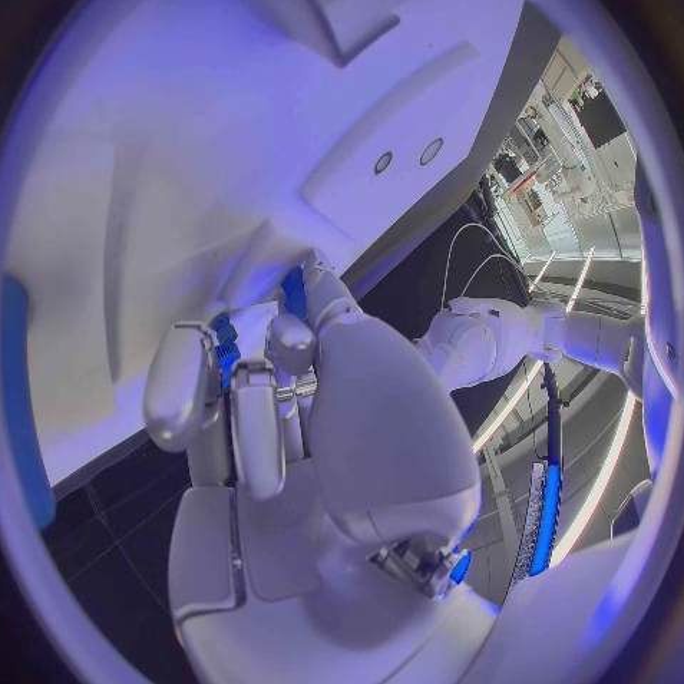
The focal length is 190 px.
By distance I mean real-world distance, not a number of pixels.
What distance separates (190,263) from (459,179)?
35.8 cm

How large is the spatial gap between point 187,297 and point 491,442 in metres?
3.193

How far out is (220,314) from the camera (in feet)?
0.370

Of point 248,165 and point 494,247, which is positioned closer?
point 248,165

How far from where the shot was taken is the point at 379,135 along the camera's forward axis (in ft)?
0.221

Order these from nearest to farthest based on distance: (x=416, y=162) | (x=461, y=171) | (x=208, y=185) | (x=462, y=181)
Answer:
1. (x=208, y=185)
2. (x=416, y=162)
3. (x=461, y=171)
4. (x=462, y=181)

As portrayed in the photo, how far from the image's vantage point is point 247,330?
0.171 m

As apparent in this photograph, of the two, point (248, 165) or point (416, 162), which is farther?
point (416, 162)

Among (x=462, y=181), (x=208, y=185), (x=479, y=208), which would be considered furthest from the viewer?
(x=479, y=208)

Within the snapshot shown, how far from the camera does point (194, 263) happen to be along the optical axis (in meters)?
0.066

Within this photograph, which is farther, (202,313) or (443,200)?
(443,200)

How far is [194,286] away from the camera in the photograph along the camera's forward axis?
7.5 cm

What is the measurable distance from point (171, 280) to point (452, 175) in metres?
0.307

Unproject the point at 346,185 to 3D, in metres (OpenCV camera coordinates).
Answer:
(0.003, -0.064, 0.087)

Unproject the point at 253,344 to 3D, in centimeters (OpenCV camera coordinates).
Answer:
(-10.7, 0.3, 21.8)

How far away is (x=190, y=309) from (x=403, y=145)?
0.137 metres

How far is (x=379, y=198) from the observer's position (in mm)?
123

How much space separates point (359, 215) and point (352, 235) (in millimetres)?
23

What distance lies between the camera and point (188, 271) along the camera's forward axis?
6.6 cm

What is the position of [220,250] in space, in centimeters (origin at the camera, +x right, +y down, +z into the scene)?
(-5.5, -3.3, 7.3)

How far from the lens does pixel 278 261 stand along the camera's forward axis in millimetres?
104

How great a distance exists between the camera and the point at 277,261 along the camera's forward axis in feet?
0.338

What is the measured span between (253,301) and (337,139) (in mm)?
92
